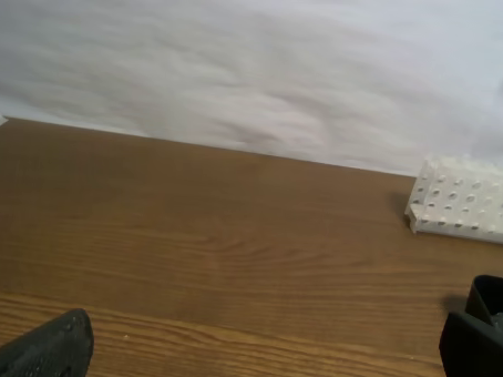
### Tell me if the white perforated rack at (476, 200) is further right than the fingers. Reply YES or NO.
YES.

### Would a 18 centimeters advance of the TCP along its approach vector fall short of the white perforated rack at (476, 200)? Reply YES or NO.
YES.

